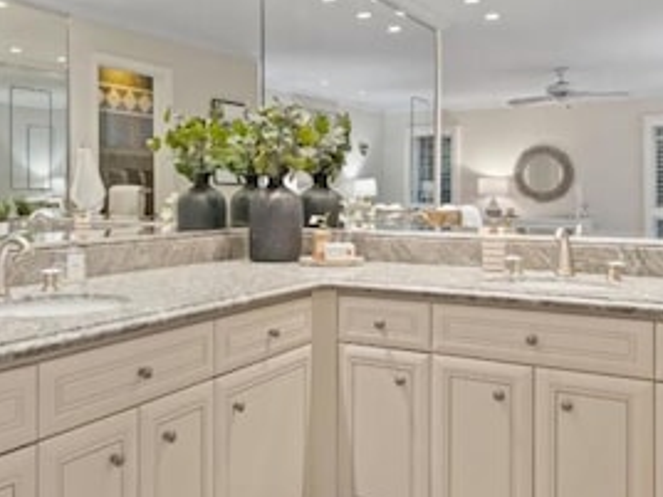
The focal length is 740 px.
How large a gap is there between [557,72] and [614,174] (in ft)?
1.70

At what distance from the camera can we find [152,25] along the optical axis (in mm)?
3026

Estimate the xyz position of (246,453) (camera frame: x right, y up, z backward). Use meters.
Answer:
(-0.27, -0.61, -2.24)

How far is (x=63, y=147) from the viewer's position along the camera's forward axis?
2549mm

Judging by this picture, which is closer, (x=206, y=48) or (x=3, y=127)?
(x=3, y=127)

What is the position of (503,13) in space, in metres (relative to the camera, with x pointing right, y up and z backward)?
(0.75, 1.05, -3.37)

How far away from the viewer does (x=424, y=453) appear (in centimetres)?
250

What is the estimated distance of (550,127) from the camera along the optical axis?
316 centimetres

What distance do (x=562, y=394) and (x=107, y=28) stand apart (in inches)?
81.7

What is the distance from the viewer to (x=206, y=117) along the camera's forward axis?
125 inches

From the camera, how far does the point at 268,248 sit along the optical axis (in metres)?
3.09

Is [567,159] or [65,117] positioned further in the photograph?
[567,159]

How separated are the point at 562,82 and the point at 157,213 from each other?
1778 millimetres

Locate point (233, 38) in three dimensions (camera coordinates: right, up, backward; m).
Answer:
(-0.46, 0.97, -3.33)

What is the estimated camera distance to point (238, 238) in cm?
328

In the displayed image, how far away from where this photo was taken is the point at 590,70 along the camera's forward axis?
10.5 ft

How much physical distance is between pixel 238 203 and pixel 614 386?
1665 mm

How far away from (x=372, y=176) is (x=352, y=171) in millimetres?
95

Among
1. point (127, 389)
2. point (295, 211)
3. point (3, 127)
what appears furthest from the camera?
point (295, 211)

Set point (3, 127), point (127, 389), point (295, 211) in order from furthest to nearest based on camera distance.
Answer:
point (295, 211) > point (3, 127) > point (127, 389)

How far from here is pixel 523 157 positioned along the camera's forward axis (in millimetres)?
3208

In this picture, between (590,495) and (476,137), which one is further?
(476,137)

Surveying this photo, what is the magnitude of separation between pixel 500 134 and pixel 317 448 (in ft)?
5.02
